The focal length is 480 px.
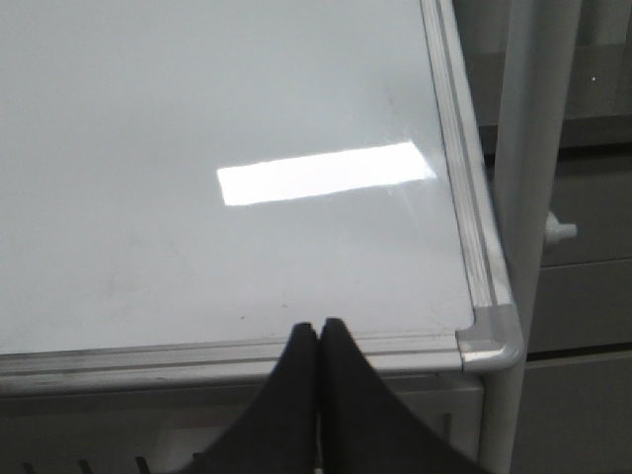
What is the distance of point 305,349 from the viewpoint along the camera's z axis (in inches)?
3.82

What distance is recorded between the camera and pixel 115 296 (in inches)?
10.19

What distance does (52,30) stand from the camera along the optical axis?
1.036 feet

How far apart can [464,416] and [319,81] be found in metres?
0.229

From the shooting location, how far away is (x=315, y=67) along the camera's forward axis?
0.306m

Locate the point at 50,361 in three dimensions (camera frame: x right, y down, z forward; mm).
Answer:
(-135, 68, 244)

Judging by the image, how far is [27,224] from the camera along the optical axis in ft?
0.900

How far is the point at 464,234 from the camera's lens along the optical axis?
26.2 cm

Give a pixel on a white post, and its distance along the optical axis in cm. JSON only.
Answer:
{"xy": [528, 197], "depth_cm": 24.0}

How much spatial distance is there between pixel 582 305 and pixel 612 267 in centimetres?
8.2

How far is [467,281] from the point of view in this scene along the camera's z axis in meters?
0.255

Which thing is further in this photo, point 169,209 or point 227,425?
point 227,425

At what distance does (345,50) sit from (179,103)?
0.109m

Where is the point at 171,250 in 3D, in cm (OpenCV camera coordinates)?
(-8.2, 1.3, 26.8)

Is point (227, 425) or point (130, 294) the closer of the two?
point (130, 294)

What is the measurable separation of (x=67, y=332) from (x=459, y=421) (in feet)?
0.776

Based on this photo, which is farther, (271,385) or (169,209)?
(169,209)

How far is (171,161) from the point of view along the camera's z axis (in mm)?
288
